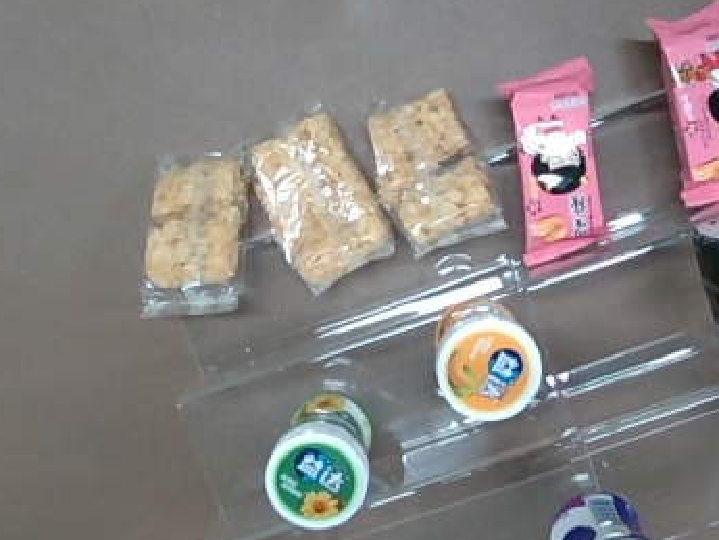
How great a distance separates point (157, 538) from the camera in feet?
2.02

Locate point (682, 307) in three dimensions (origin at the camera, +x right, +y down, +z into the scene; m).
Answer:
(0.234, 0.027, 0.566)

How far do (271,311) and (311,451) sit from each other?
0.606 feet

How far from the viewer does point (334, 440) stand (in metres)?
0.42

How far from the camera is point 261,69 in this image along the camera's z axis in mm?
574

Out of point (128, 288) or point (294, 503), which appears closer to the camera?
point (294, 503)

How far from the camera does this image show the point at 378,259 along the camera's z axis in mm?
580

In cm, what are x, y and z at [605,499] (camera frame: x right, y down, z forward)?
(13.5, 12.6, 42.8)

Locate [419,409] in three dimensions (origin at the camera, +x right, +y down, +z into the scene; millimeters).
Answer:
(45, 103, 588)

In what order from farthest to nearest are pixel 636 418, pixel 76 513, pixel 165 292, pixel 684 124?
pixel 76 513 → pixel 636 418 → pixel 165 292 → pixel 684 124

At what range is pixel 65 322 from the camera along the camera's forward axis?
0.60 meters

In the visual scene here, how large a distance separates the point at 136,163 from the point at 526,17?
29.3 cm

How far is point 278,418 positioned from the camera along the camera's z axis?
0.60 meters

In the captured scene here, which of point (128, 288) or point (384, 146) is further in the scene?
point (128, 288)

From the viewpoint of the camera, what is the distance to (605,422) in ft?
1.89

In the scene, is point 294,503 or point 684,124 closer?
point 294,503

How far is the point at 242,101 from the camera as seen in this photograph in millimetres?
577

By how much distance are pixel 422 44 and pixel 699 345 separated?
293mm

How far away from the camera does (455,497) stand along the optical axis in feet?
1.95

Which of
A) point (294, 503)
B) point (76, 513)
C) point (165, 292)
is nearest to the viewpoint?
point (294, 503)

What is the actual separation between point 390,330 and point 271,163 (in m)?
0.14

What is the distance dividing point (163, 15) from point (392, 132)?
18.3 centimetres

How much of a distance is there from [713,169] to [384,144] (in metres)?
0.21
